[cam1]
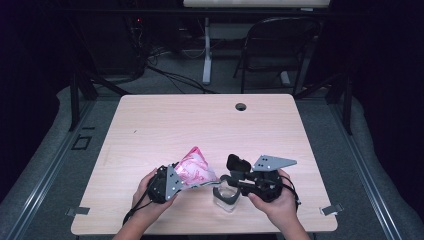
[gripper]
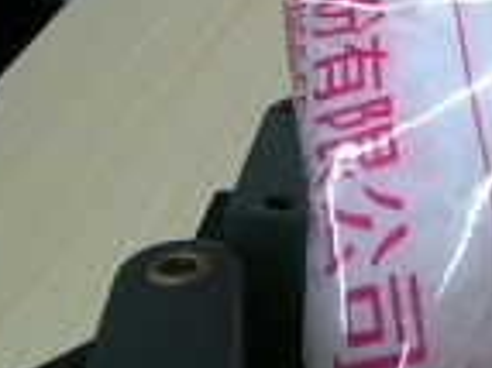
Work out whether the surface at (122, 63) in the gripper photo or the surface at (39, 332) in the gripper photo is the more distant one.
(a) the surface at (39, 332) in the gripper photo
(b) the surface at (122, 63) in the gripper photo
b
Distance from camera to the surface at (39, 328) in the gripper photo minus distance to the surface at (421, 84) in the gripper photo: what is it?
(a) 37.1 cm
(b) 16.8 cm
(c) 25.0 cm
c
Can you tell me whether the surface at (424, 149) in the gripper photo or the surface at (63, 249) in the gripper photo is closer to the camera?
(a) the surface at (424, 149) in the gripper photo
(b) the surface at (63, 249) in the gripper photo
a
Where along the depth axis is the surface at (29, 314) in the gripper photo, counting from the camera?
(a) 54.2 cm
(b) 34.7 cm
b
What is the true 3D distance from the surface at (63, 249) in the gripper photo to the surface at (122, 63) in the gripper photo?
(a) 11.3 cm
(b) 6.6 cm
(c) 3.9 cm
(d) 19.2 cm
a
